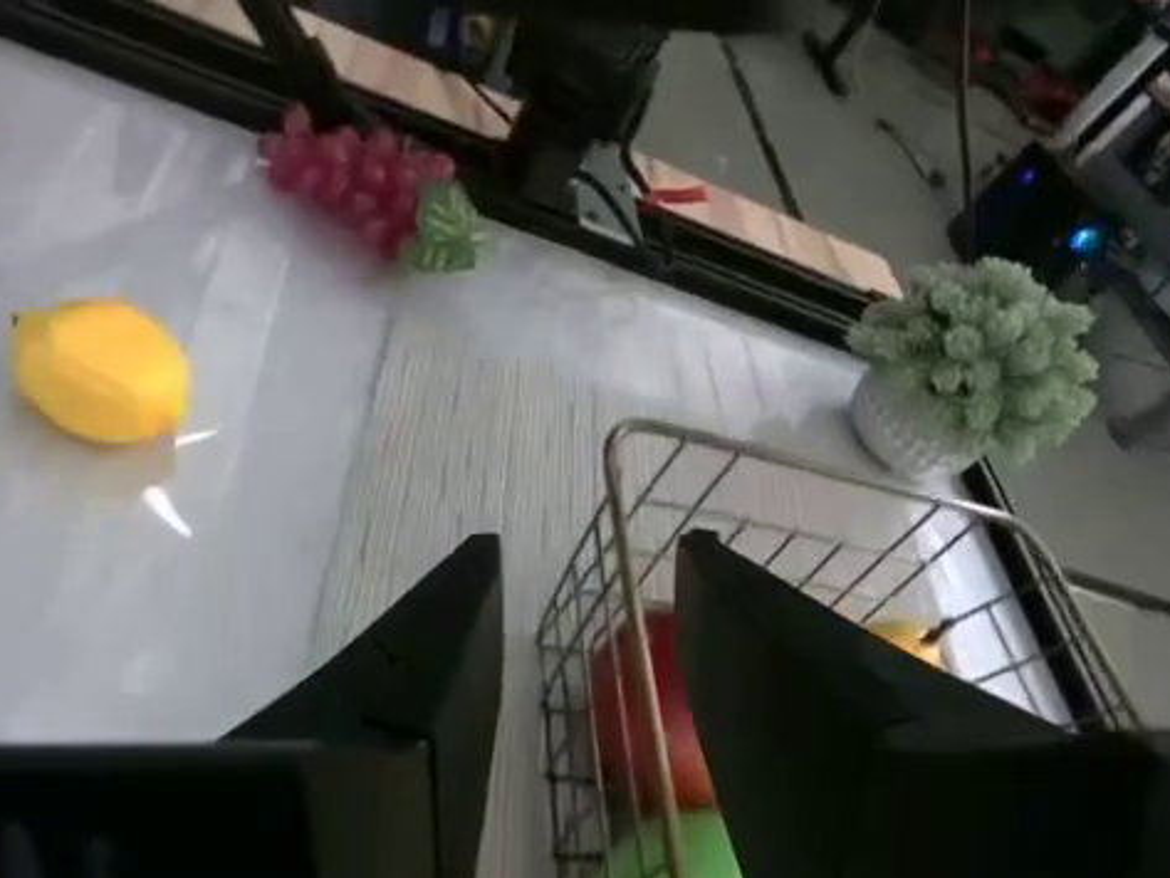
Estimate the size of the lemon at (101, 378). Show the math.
True size ≈ 5.5 cm
Edges: (101, 300), (101, 441)
Apparent size = 441 - 300 = 141 px
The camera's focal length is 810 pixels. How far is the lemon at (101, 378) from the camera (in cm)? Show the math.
Depth = focal length * true size / apparent size = 810 * 5.5 / 141 = 31.6 cm
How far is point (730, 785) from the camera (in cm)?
8.5
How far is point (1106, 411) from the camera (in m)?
2.84
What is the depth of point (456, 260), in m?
0.45
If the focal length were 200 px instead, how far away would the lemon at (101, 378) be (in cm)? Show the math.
Depth = focal length * true size / apparent size = 200 * 5.5 / 141 = 7.8 cm
